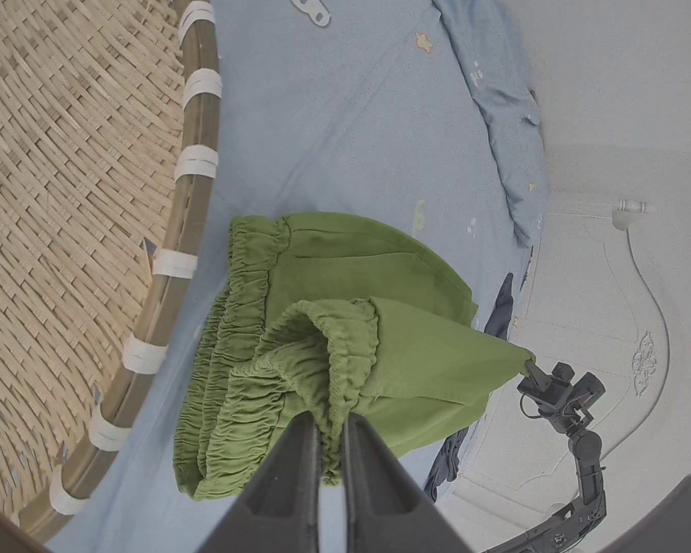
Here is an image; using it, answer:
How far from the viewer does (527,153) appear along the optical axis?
0.552 m

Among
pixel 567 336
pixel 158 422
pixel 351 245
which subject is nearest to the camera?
pixel 158 422

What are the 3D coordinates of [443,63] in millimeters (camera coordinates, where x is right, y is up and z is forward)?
(147, 309, 310)

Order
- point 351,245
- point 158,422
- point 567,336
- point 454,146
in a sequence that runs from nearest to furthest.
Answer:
point 158,422 < point 351,245 < point 454,146 < point 567,336

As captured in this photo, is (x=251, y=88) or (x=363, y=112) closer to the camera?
(x=251, y=88)

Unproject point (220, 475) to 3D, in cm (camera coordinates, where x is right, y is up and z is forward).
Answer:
(-6.1, -9.9, 10.3)

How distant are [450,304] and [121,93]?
1.254ft

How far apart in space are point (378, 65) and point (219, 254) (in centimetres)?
23.3

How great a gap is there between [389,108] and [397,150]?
4.3 cm

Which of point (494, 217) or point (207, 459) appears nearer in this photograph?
point (207, 459)

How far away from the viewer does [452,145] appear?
0.347m

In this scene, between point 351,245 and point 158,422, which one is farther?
point 351,245

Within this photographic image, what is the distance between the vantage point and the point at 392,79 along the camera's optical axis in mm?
233

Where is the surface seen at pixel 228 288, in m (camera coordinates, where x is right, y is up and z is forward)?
(-0.064, -0.007, 0.136)

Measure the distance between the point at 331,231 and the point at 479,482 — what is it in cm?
111.3

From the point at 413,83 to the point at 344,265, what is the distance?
0.781 feet

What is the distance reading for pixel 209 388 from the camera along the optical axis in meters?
0.129

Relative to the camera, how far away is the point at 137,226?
0.088 metres

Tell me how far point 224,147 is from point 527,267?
122.6 centimetres

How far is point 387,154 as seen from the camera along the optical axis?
0.242m

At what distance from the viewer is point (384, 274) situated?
0.238 m

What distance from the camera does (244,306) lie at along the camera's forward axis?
13.7cm

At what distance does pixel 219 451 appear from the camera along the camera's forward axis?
0.336 ft
